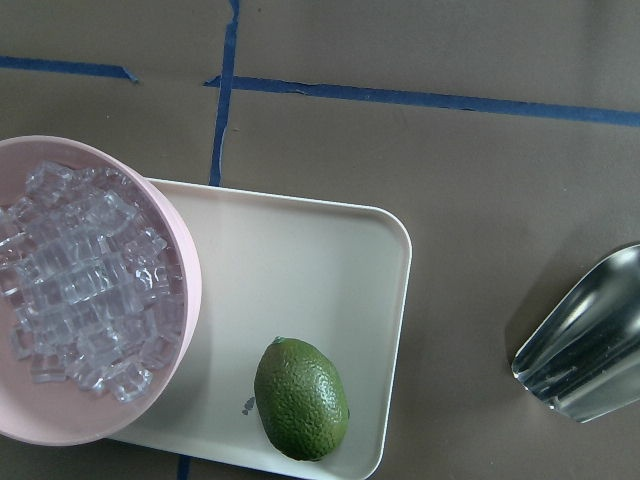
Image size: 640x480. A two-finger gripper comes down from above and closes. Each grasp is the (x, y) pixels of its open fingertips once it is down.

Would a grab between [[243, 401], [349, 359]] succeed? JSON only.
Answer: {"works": true}

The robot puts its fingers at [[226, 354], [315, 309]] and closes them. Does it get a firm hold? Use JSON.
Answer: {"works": false, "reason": "slips"}

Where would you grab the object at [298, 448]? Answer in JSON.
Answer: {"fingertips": [[251, 408], [351, 376]]}

